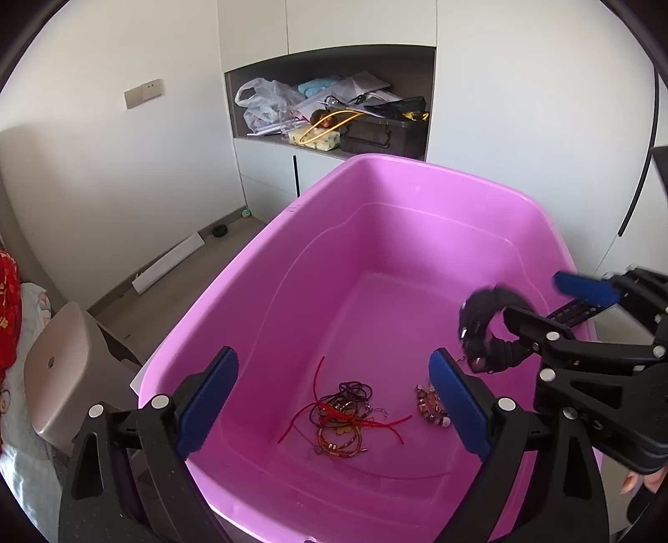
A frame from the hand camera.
What's the depth of the pink tub @ (259, 267) in this frame, in centimetres? Number only.
16.7
Depth of the recessed shelf @ (330, 106) minus depth of the black watch @ (483, 332), in centimetres? Number only.
61.0
depth of pixel (128, 204)
Report lengths in centimetres. Number only.
84.9
